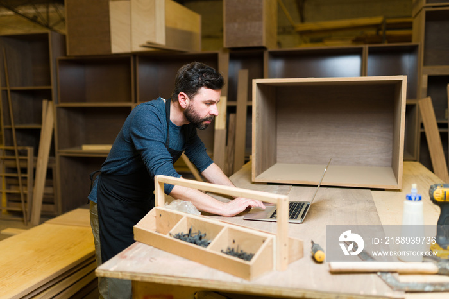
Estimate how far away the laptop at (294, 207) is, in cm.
133.5
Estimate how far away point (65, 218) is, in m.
2.953
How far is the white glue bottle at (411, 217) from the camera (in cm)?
96.1
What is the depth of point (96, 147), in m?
4.074
